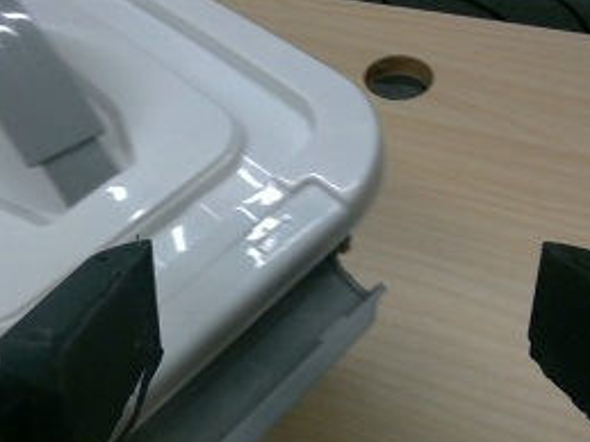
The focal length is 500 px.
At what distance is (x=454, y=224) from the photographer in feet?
0.927

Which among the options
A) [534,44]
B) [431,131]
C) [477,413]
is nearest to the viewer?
[477,413]

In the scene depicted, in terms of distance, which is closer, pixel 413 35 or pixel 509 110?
pixel 509 110

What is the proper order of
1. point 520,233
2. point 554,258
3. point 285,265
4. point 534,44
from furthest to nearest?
point 534,44
point 520,233
point 285,265
point 554,258

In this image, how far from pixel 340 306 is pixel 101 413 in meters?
0.097

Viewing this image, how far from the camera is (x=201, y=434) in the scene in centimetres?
13.9

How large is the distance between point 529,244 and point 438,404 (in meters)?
0.104

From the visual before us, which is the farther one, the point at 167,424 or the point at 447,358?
the point at 447,358

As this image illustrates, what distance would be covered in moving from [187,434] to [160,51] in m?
0.135

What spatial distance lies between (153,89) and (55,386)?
13.3 cm

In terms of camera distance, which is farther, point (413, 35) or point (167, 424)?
point (413, 35)

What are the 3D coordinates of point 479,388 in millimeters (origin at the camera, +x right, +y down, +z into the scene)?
(87, 79, 228)

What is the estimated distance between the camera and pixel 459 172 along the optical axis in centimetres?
30.4

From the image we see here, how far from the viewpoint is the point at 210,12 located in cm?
19.0

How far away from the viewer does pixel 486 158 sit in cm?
30.8

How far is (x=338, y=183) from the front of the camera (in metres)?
0.142

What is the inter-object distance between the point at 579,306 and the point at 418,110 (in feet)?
0.910

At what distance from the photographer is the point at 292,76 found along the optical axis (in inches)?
6.57

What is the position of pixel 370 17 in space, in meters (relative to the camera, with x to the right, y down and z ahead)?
(0.062, -0.166, 0.408)

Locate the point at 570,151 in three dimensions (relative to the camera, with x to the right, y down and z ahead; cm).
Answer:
(17.1, -4.3, 30.4)

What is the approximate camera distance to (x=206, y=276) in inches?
4.83

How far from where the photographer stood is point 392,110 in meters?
0.342

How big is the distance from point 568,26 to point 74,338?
1.613 metres
